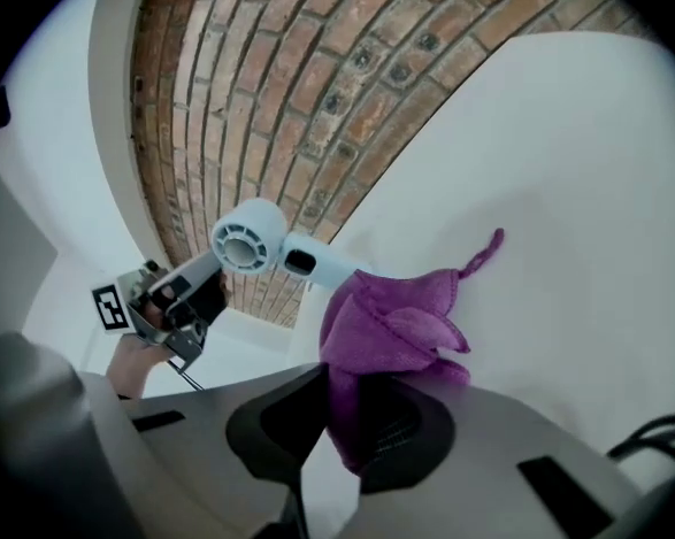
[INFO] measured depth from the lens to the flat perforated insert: not in view
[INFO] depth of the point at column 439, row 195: 0.179 meters
